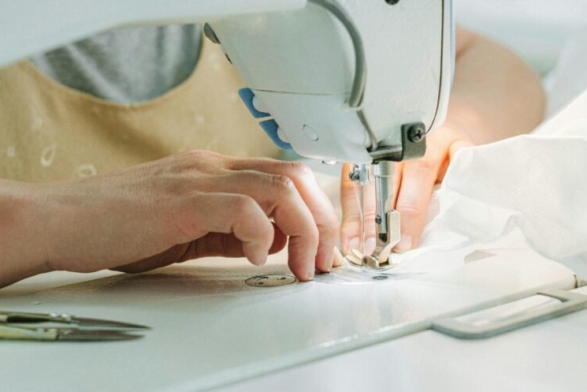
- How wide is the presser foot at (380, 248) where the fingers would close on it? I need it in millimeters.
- Somewhere near 12mm.
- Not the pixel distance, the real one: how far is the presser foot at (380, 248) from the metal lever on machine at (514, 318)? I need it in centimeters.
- About 9.6cm apart.
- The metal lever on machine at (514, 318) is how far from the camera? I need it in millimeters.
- That's 553mm.
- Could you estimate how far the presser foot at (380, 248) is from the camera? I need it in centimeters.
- Depth: 62.9cm.
